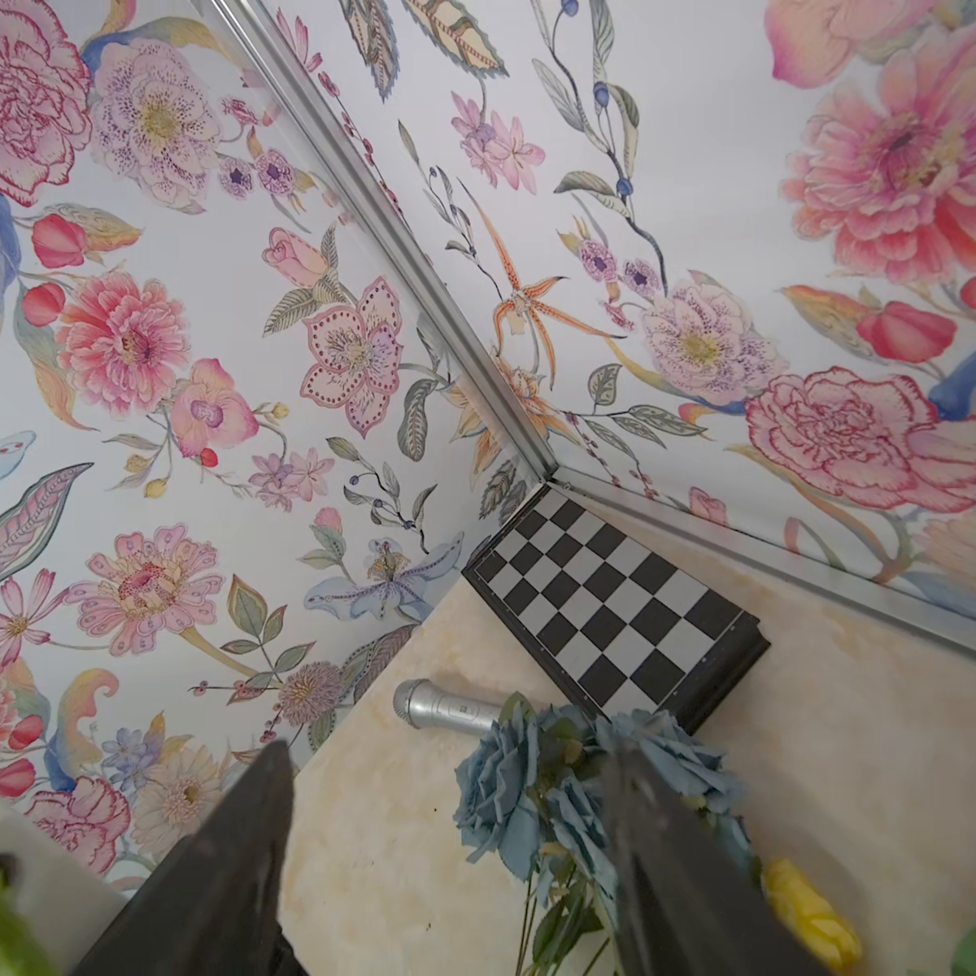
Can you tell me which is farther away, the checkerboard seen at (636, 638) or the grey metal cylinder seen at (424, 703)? The grey metal cylinder
